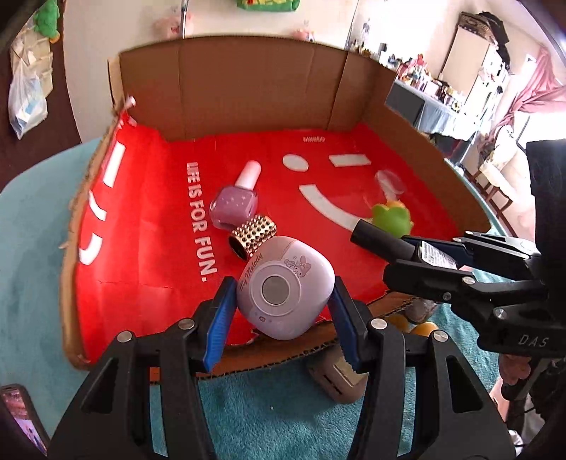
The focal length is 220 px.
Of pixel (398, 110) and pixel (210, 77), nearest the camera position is pixel (210, 77).
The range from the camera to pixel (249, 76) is 21.7 centimetres.
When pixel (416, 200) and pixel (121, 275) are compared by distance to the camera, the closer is pixel (121, 275).
